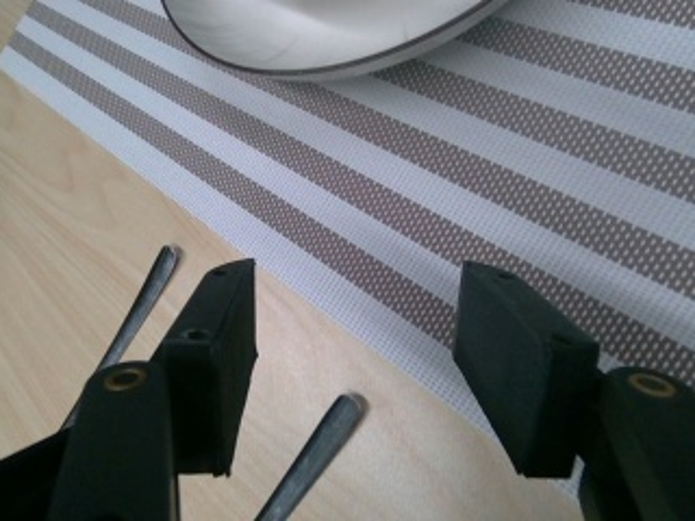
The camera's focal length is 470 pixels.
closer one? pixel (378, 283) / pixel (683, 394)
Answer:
pixel (683, 394)
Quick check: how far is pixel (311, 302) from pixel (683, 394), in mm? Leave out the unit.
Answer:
115
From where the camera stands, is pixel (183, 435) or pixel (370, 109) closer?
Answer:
pixel (183, 435)
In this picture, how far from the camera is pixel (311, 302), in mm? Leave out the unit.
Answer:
166
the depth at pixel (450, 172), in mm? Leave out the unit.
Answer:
157
